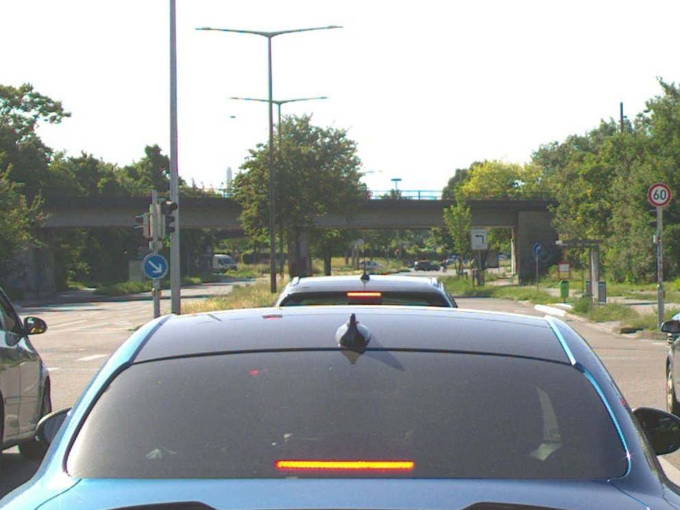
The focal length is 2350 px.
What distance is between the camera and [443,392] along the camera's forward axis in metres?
5.15

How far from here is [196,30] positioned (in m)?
61.8

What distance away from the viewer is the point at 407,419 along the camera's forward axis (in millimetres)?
4722

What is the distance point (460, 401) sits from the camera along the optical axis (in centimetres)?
518

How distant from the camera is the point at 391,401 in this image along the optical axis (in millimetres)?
5159

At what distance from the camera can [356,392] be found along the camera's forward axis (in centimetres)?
510

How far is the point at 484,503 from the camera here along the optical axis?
15.9 feet

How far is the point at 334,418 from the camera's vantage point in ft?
15.3

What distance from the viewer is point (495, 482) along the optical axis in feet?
15.1
